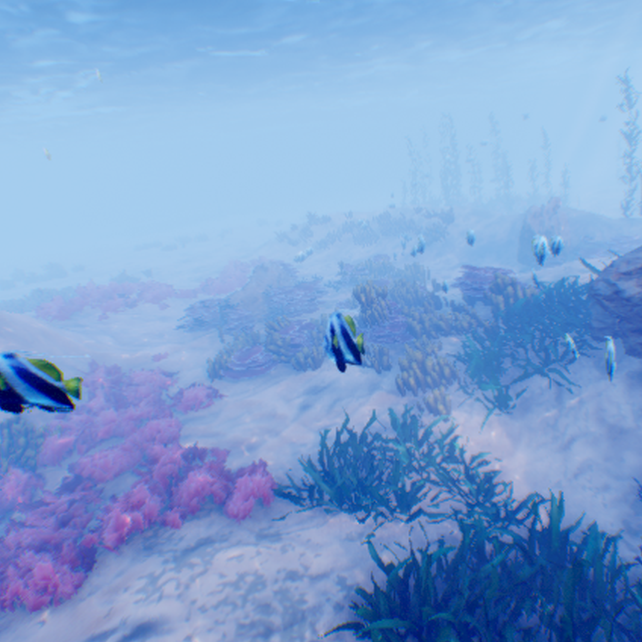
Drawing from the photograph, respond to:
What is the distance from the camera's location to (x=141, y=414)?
12991mm

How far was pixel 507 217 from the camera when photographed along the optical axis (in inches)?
987

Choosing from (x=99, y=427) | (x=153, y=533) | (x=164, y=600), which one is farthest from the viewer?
(x=99, y=427)

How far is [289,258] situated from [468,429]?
23.2 meters

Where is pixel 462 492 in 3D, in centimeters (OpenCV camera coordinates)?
(252, 303, 832)

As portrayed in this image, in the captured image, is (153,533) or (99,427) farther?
(99,427)

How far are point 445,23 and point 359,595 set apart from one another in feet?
107

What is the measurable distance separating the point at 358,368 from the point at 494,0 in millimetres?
23895

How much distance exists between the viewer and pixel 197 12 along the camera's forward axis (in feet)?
73.5

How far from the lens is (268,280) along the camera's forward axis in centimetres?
2064

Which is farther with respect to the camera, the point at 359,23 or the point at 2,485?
the point at 359,23

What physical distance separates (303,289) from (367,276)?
3544 millimetres

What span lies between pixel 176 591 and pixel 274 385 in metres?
7.46

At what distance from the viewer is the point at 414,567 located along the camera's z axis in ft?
21.3

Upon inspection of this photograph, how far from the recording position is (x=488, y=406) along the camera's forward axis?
32.0ft

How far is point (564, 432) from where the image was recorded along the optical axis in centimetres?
916

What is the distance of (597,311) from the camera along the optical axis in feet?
31.5

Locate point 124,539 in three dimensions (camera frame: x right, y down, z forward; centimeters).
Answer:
(-307, 349, 805)

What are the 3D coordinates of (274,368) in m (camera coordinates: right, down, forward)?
(-1.34, 1.48, 15.09)

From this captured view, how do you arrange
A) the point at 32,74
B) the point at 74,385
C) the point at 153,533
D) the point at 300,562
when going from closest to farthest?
the point at 74,385 < the point at 300,562 < the point at 153,533 < the point at 32,74

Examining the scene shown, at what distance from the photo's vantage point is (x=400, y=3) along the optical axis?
79.8 feet

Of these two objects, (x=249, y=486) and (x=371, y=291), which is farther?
(x=371, y=291)

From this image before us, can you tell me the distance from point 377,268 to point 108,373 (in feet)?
40.6
